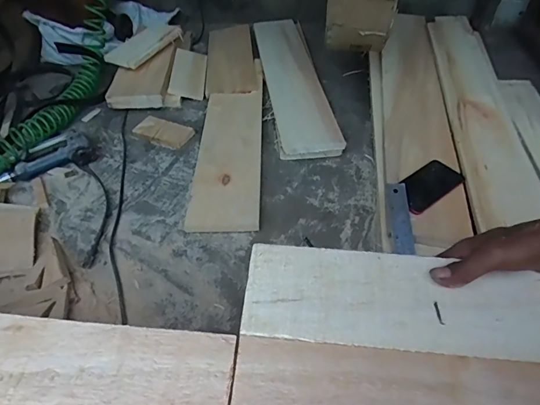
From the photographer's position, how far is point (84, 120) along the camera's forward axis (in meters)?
1.007

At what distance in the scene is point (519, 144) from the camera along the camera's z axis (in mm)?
869

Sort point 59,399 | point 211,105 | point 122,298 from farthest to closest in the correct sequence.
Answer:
1. point 211,105
2. point 122,298
3. point 59,399

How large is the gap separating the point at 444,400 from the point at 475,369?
44mm

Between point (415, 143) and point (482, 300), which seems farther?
point (415, 143)

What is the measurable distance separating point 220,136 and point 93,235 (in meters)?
0.364

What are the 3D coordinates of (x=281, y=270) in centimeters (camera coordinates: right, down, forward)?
(1.2, 7.1, 40.3)

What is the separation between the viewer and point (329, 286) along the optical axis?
1.284 feet

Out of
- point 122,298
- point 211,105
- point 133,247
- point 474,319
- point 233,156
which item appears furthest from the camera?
point 211,105

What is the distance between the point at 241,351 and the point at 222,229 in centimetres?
43.2

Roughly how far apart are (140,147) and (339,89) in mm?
569

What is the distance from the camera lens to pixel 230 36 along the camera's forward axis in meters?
1.199

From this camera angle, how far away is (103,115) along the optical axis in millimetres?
1025

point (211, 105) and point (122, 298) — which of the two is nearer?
point (122, 298)

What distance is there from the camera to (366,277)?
1.305 ft

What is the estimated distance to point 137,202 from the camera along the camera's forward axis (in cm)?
83.4

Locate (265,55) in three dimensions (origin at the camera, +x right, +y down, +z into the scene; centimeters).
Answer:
(-1.5, -43.6, 114.5)

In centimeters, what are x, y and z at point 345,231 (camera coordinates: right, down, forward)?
(15.3, 5.9, 77.9)

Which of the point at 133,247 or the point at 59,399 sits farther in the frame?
the point at 133,247

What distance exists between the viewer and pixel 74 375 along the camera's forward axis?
1.105 ft

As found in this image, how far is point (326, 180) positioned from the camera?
2.860ft

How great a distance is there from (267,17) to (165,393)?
4.253 feet

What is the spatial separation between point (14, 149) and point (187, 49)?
22.05 inches
